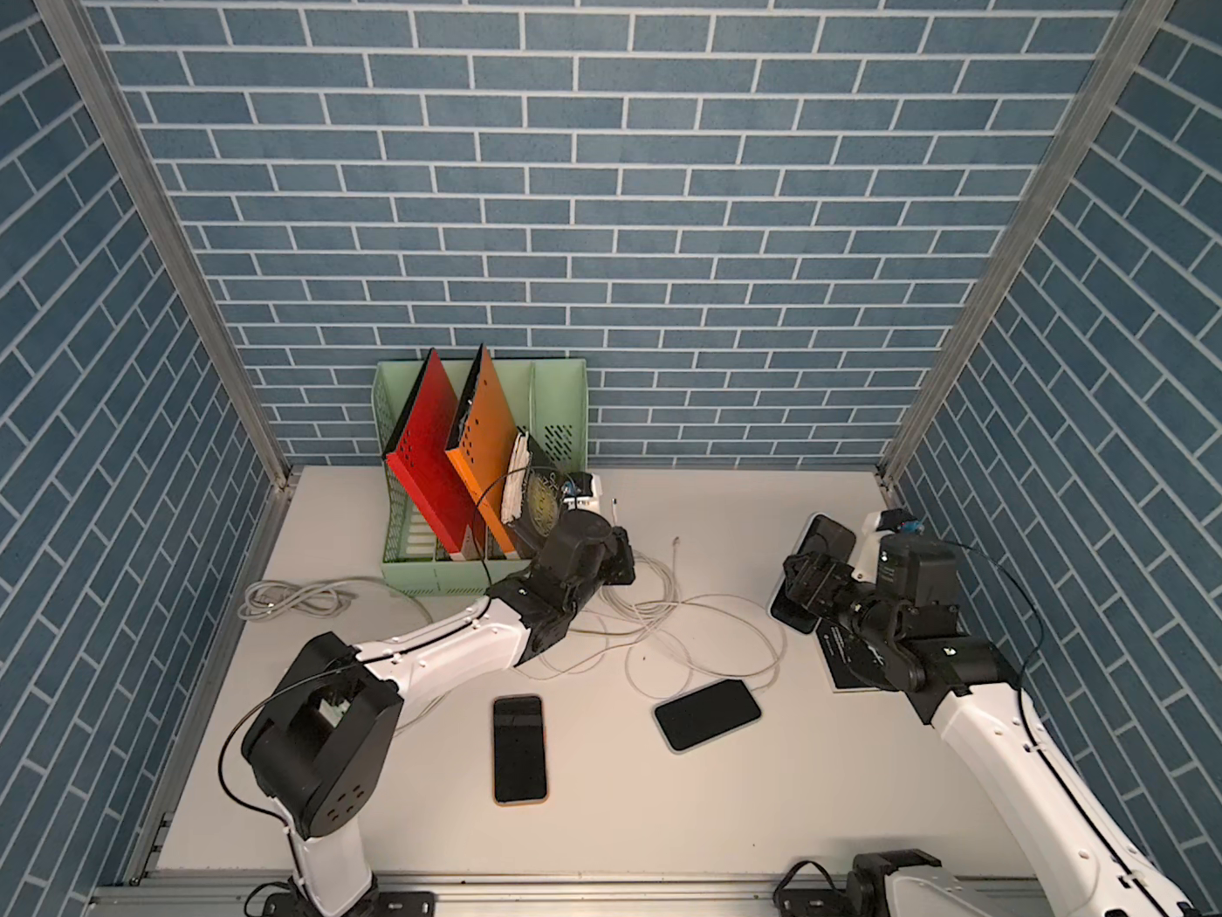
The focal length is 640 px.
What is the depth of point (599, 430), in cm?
120.3
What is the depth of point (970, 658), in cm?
55.4
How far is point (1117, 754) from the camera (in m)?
0.77
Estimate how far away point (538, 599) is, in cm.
67.6
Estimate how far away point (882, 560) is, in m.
0.63
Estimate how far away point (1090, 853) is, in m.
0.43
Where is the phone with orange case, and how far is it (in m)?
(518, 721), 0.891 m
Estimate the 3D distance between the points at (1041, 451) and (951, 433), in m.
0.21
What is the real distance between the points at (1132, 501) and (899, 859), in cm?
49.8
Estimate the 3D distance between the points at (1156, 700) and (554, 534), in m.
0.70
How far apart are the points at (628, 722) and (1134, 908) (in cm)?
57.5
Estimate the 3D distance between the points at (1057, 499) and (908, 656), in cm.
48.4
